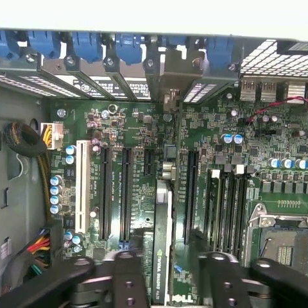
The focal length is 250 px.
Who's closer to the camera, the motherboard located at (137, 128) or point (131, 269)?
point (131, 269)
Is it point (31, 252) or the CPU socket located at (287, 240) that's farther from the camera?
the CPU socket located at (287, 240)
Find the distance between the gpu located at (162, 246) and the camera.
about 17 centimeters
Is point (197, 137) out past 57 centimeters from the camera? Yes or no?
no
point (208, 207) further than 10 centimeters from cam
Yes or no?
yes
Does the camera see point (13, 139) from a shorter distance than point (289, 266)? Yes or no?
yes
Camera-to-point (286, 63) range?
about 16 centimeters
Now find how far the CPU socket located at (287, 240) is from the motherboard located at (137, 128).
about 18 centimeters
